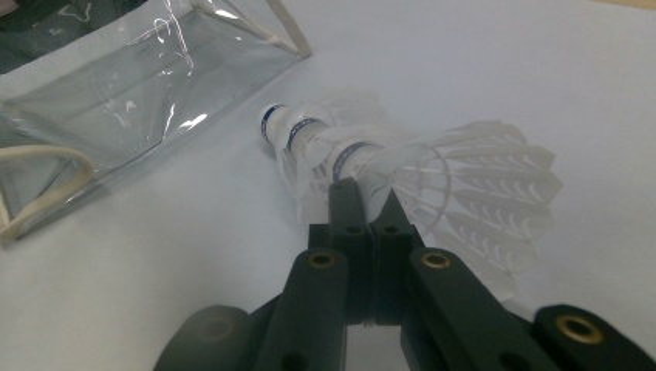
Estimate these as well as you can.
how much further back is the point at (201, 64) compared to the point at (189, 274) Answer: That's about 13.1 cm.
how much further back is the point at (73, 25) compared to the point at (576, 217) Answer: That's about 26.1 cm.
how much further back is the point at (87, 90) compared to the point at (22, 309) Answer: That's about 13.8 cm.
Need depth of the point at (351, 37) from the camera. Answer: Around 27.9 cm.
